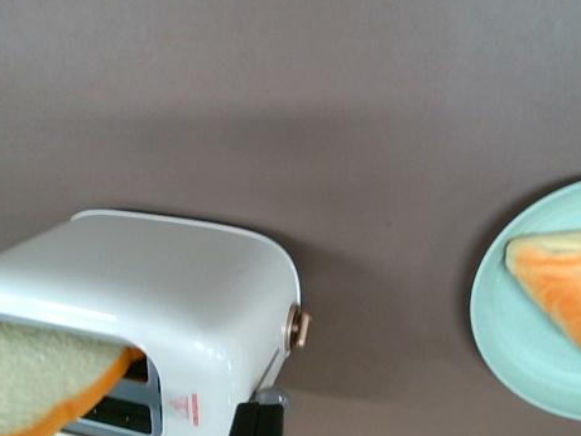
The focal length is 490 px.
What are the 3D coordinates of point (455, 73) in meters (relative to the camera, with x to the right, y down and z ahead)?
(0.115, -0.100, 0.347)

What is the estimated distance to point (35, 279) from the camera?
307 millimetres

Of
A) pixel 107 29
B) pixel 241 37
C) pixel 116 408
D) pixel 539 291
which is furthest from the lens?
pixel 107 29

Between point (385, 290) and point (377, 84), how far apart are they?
164mm

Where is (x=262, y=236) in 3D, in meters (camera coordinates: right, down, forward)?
(-0.024, 0.016, 0.406)

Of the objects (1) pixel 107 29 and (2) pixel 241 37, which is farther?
(1) pixel 107 29

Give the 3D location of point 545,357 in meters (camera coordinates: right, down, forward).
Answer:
(0.204, 0.111, 0.379)

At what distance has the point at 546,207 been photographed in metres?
0.349

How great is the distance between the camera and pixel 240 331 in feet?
0.980

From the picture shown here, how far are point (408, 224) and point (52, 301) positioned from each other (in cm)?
25.9

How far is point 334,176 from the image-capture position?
38.8 centimetres

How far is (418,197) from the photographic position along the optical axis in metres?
0.376

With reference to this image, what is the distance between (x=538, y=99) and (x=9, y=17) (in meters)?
0.422

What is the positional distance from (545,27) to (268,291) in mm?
258

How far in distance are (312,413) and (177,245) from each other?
0.219 m

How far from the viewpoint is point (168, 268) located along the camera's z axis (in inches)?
13.00

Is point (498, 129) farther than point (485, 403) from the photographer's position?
No

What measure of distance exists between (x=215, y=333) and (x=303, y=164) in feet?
0.534

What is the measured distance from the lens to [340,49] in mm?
361

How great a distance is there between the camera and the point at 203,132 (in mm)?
404

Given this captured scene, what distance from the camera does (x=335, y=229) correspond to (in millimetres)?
400

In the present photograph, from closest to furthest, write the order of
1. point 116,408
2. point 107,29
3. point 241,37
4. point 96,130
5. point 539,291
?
1. point 116,408
2. point 539,291
3. point 241,37
4. point 107,29
5. point 96,130

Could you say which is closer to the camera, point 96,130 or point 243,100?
point 243,100
